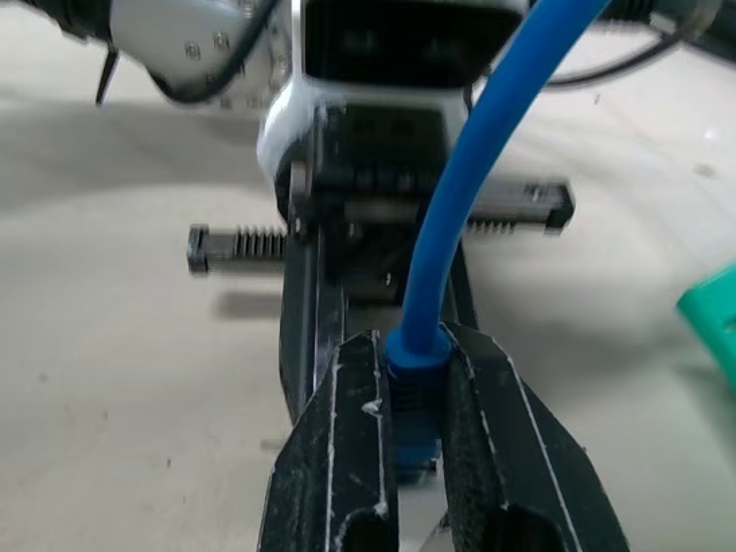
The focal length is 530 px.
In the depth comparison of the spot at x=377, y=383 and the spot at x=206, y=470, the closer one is the spot at x=377, y=383.
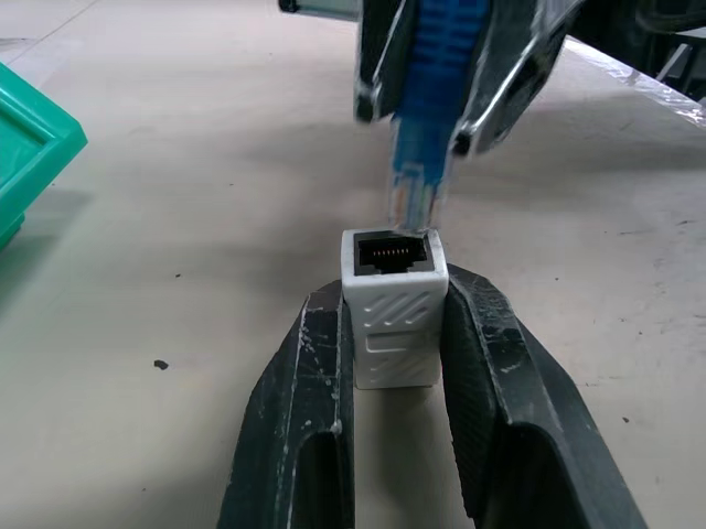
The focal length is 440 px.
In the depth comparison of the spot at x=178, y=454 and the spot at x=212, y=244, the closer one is the spot at x=178, y=454.
